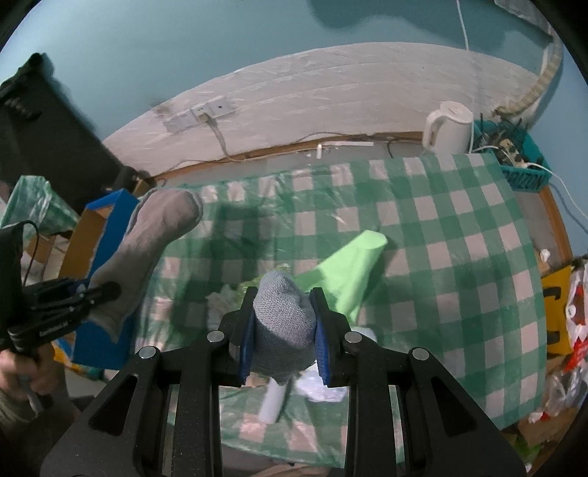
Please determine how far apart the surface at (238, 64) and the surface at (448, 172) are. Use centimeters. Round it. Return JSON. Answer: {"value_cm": 70}
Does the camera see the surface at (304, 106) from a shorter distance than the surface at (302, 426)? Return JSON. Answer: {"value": false}
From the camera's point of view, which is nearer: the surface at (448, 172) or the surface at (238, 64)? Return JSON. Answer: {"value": "surface at (448, 172)"}
